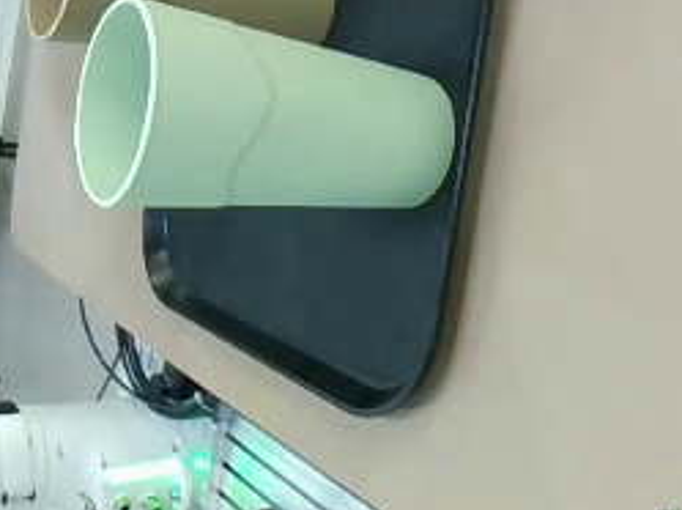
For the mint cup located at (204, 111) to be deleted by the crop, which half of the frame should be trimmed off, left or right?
Left
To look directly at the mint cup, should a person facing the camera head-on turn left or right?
Right
